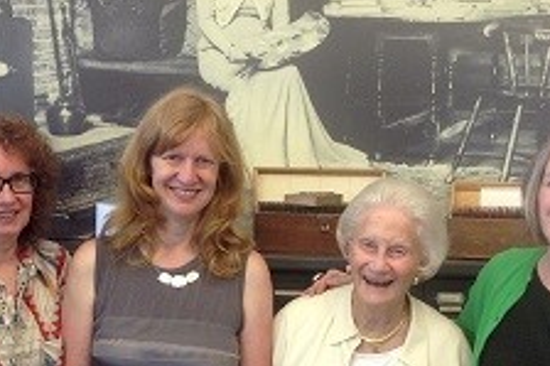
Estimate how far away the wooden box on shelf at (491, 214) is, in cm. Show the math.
Edge pixels: (449, 234), (532, 235)
Physical size ≈ 19.0 cm
Apparent size = √((532 - 449)² + (235 - 234)²) = 83 px
Focal length ≈ 1040 px
Distance = focal length · physical size / apparent size = 1040 · 19.0 / 83 = 238.1 cm
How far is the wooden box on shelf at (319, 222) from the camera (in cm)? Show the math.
Edge pixels: (253, 173), (384, 173)
Physical size ≈ 30.2 cm
Apparent size = 384 - 253 = 131 px
Distance = focal length · physical size / apparent size = 1040 · 30.2 / 131 = 239.8 cm
